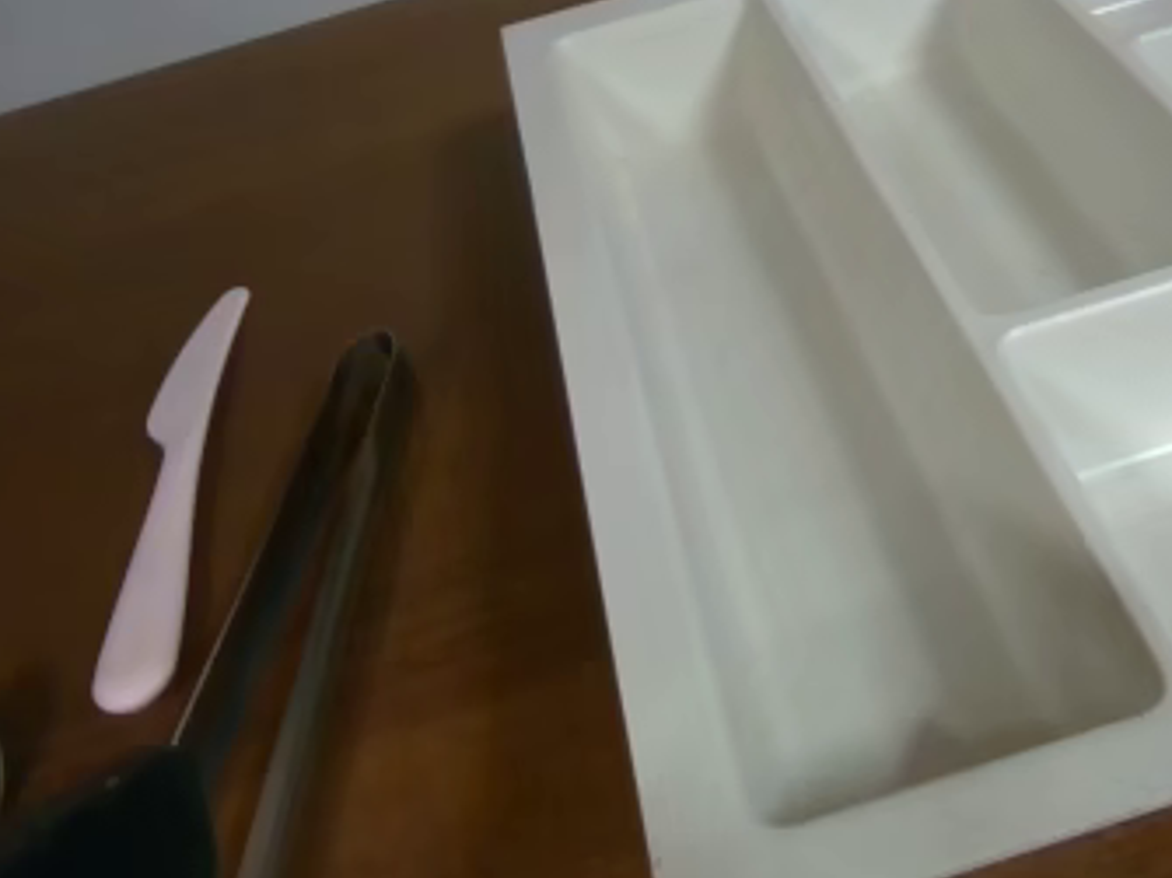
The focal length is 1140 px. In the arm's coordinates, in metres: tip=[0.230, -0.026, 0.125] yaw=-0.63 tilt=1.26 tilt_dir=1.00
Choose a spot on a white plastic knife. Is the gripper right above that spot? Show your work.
White plastic knife: at (138, 655)
Where the gripper would land: below the image
Gap right in the image ≈ -0.186 m
Gap up in the image ≈ 0.117 m
Image right, in the arm's axes = (cos(yaw), sin(yaw)) = (cos(-0.63), sin(-0.63)) = (0.808, -0.589)
Image up, in the arm's axes = (-sin(yaw), cos(yaw)) = (0.589, 0.808)
Move = gap right × image right + gap up × image up = -0.186 × (0.808, -0.589) + 0.117 × (0.589, 0.808) = (-0.081, 0.204) m
Target = tip + move = (0.230, -0.026) + (-0.081, 0.204) = (0.149, 0.178) m
Distance to move = √((-0.081)² + 0.204²) = 0.219 m
Lined up (within 0.02 m)? 0.219 ≥ 0.02, so no
